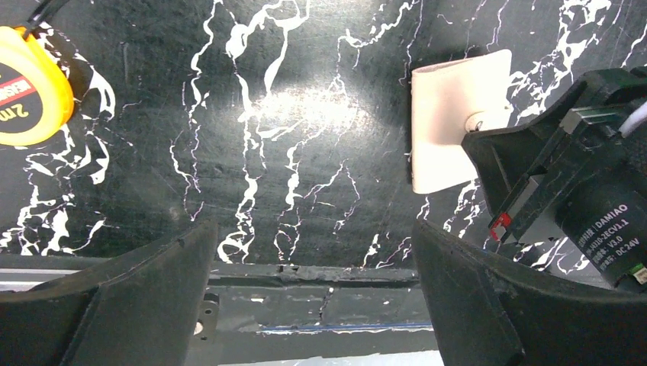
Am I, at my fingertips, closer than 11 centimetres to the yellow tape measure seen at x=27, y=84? no
